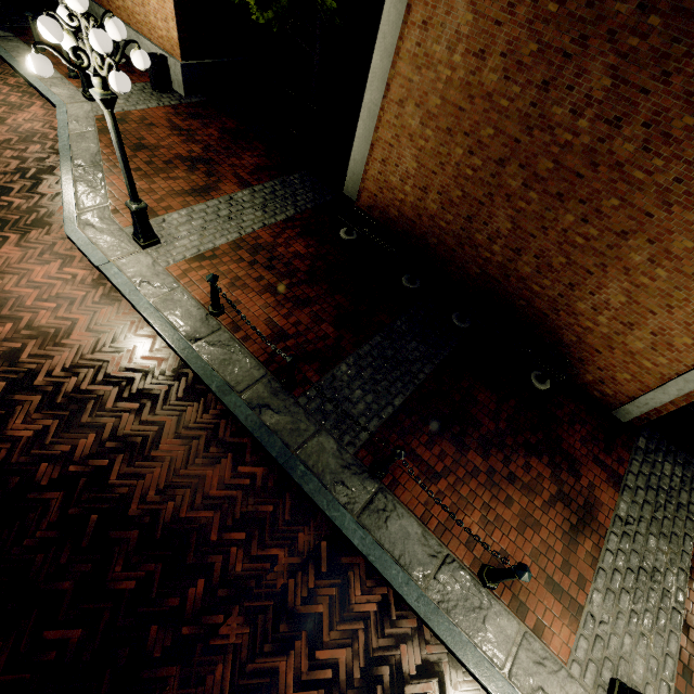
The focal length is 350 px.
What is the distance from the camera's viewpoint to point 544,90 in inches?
206

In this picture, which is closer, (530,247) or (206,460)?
(206,460)

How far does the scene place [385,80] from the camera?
24.4 ft

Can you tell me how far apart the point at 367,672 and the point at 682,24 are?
335 inches

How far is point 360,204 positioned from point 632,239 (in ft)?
18.3

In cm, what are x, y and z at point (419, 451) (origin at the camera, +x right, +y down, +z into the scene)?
(118, 171, 567)

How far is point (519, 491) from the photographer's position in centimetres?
565

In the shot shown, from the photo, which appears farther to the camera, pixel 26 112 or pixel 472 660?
pixel 26 112

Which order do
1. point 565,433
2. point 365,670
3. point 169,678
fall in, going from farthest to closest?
point 565,433 → point 365,670 → point 169,678

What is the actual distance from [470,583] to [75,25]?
29.6ft

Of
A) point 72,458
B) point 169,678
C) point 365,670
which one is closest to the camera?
point 169,678

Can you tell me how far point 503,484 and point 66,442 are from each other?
652cm

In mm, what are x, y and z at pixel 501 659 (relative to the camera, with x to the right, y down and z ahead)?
(1908, 3863, 4285)

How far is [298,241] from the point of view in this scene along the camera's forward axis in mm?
8062

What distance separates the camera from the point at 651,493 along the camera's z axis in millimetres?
6145

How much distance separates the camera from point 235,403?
5430mm

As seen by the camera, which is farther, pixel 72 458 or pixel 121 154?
pixel 121 154

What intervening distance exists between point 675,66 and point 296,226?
6697 mm

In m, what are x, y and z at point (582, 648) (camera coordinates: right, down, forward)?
(3.09, 3.95, 4.54)

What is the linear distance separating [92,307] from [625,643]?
953 cm

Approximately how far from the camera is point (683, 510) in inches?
240

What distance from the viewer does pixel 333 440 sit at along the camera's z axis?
5441mm

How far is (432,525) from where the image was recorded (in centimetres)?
505
